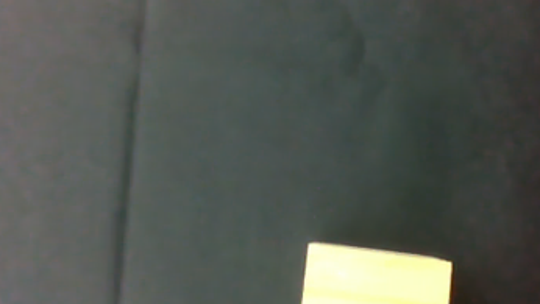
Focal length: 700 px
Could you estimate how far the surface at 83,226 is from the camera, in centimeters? 34.6 cm
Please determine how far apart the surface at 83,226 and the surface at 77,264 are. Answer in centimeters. 1.8 cm
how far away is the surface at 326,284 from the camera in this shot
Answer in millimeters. 295 mm
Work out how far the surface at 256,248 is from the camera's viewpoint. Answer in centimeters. 35.2 cm
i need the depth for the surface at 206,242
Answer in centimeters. 35.0 cm
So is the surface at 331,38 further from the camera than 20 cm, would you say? yes
